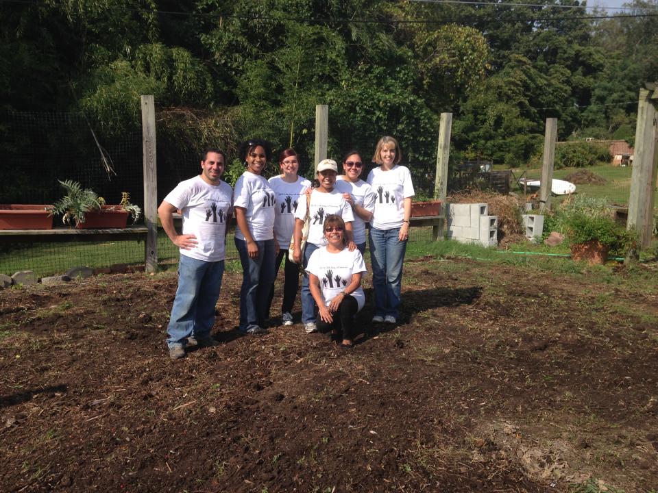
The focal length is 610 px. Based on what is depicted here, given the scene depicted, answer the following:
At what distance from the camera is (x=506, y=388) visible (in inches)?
168

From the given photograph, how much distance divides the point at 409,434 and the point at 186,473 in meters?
1.28

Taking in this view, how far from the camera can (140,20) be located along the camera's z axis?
521 inches

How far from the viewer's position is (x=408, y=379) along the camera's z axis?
436 cm

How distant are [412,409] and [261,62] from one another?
10.9 meters

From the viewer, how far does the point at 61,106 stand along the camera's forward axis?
11.8 m

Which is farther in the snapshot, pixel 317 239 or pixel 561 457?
pixel 317 239

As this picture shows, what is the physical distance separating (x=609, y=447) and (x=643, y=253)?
21.7 ft

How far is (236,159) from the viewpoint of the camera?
35.7ft

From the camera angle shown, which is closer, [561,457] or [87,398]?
[561,457]

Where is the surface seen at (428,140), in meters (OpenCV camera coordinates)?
(1.84, -1.96, 11.32)

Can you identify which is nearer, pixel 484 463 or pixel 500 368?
pixel 484 463

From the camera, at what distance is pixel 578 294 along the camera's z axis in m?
7.06

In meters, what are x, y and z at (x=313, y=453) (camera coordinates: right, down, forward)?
(-0.08, 1.13, 3.35)

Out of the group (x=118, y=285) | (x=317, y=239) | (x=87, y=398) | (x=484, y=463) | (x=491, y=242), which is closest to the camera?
(x=484, y=463)

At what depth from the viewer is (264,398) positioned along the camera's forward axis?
4.04m

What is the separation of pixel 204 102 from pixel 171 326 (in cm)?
934

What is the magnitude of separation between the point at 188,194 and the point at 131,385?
1438mm

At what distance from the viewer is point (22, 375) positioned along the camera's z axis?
175 inches

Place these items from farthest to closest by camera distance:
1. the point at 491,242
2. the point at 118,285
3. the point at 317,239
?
the point at 491,242
the point at 118,285
the point at 317,239

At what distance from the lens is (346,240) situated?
203 inches

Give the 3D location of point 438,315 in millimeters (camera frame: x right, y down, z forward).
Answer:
(1072, 682, 6004)

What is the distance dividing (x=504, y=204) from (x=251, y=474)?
9.10m
